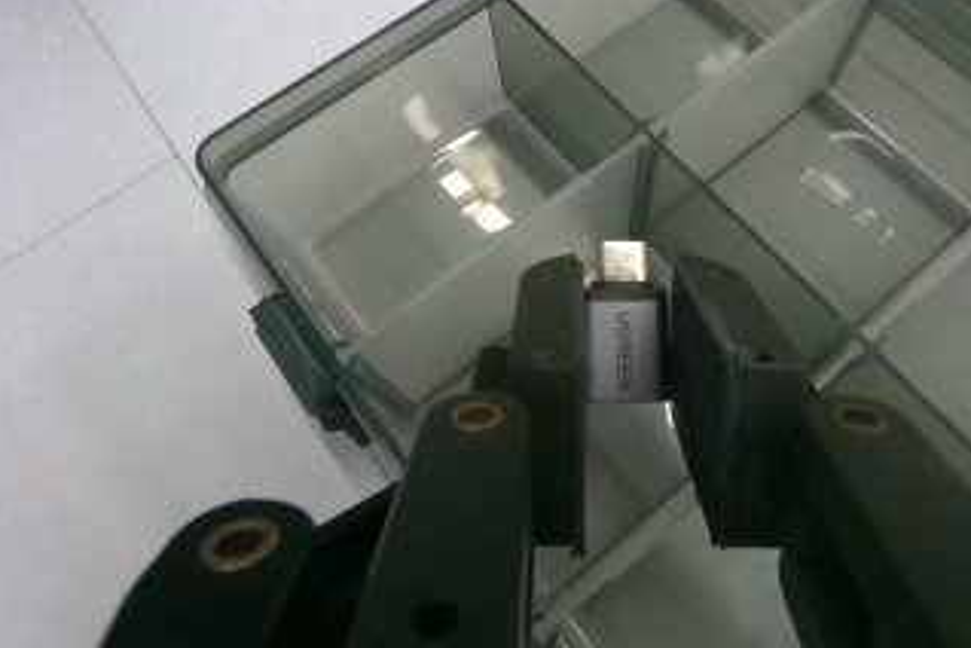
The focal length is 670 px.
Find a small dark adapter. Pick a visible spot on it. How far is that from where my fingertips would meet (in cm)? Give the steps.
Where the fingertips would meet: at (619, 319), depth ≈ 11.2 cm
Small dark adapter: at (624, 301), depth ≈ 9.2 cm
Forward = object depth − fingertip depth = 9.2 − 11.2 = -2.0 cm
Right of the fingertips ≈ -0.1 cm
Down from the fingertips ≈ -0.4 cm
Distance = √(forward² + right² + down²) = √((-2.0)² + (-0.1)² + (-0.4)²) = 2.0 cm
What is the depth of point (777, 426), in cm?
7.2
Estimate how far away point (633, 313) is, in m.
0.093
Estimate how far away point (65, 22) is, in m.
0.182
